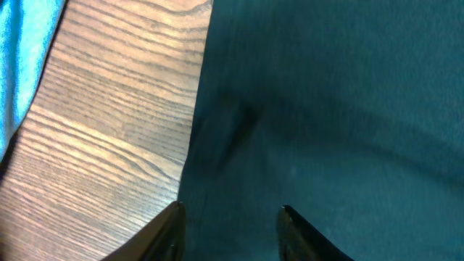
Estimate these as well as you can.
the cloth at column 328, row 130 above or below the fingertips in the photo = Above.
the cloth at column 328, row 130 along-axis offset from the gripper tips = 3 inches.
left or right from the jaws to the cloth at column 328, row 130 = Right.
